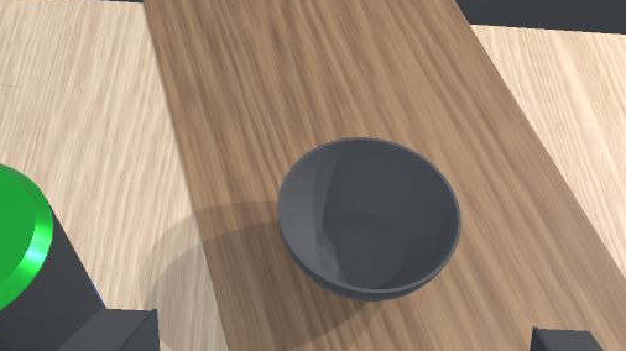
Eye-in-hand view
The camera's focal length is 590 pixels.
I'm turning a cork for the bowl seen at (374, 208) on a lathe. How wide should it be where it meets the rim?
about 9 cm

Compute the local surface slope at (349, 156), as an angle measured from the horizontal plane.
about 75°

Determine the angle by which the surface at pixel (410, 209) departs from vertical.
about 35°

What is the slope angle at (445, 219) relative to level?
about 74°

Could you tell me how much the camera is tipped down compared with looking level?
about 53°

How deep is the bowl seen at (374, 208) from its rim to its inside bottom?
about 4 cm

